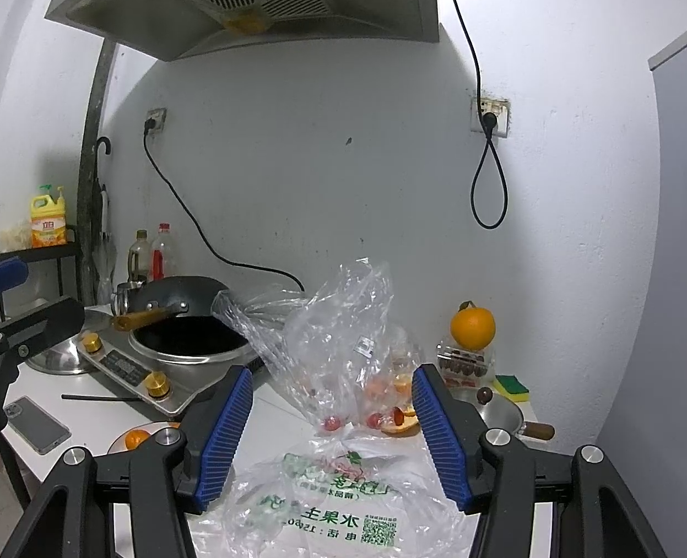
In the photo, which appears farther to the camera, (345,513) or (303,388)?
(303,388)

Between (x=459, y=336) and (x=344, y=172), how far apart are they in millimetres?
466

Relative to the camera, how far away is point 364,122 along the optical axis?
0.766m

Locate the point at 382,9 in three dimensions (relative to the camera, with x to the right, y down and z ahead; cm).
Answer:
(9.6, -61.4, 58.8)

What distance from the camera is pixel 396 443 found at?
43.6cm

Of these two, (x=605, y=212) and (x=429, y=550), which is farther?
(x=605, y=212)

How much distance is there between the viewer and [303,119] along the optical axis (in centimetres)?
80.4

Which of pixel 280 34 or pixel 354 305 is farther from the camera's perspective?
pixel 280 34

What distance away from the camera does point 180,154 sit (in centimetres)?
91.7

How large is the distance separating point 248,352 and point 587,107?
3.203 feet

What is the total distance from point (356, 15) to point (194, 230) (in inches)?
29.87

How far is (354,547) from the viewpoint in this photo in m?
0.309

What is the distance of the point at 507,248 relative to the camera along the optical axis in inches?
28.53

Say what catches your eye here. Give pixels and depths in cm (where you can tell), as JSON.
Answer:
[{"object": "phone", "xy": [36, 424]}, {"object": "black wok", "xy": [194, 294], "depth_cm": 69.0}, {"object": "crumpled clear bag", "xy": [331, 345]}, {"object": "sponge", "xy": [511, 384], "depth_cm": 71.9}, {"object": "large orange", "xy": [470, 326], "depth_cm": 64.7}]

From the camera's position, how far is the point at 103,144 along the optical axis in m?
0.979

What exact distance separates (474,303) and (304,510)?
0.593m

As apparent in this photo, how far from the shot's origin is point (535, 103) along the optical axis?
0.644 meters

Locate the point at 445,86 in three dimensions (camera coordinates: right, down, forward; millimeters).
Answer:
(250, -464, 698)
